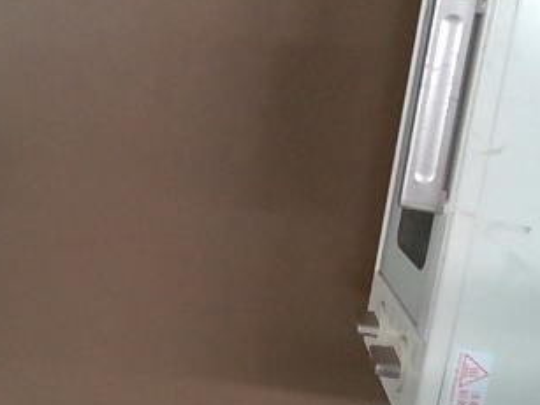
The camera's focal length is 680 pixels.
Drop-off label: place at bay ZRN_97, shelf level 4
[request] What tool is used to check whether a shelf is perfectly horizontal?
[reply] A spirit level
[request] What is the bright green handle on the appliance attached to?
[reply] The handle is silver, not green; it's on the front door.
[request] how far past the oven door at pixel (430, 229) is the spot at (131, 154), depth-wise
Use inches.
[reply] 6.0 inches
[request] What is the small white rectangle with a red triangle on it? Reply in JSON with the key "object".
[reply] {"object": "warning label"}
[request] Distance of the spot at (152, 71) from the lens in inches?
[reply] 22.7 inches
[request] In terms of distance to the camera, which is greater: the spot at (113, 166) or the spot at (467, 266)?
[reply] the spot at (113, 166)
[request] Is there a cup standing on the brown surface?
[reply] No, there is no cup on the brown surface.
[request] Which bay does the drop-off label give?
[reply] Bay ZRN_97
[request] Now find how far the spot at (152, 71) is from the oven door at pixel (430, 229). Use inches.
[reply] 11.0 inches
